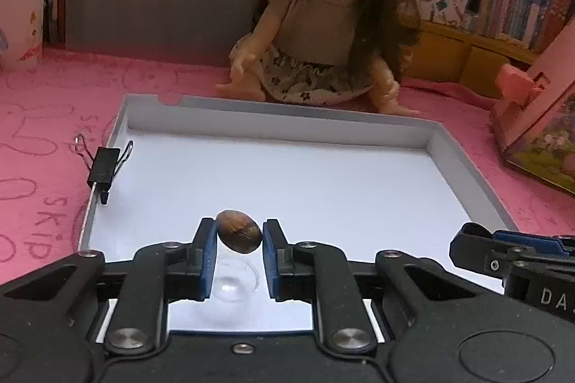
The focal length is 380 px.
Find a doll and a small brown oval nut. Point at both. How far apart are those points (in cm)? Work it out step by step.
Doll: pixel (325, 19), depth ≈ 37.3 cm
Small brown oval nut: pixel (239, 235), depth ≈ 15.0 cm
Offset in the image plane ≈ 18.3 cm
Depth offset = 37.3 - 15.0 = 22.3 cm
Total distance = sqrt(offset in the image plane^2 + depth offset^2) = sqrt(18.3^2 + 22.3^2) = 28.8 cm
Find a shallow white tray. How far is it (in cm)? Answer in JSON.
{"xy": [440, 146], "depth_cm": 33.8}
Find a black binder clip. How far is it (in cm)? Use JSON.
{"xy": [105, 167], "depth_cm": 22.3}
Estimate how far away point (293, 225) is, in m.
0.255
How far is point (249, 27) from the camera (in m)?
0.439
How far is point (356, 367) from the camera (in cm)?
5.3
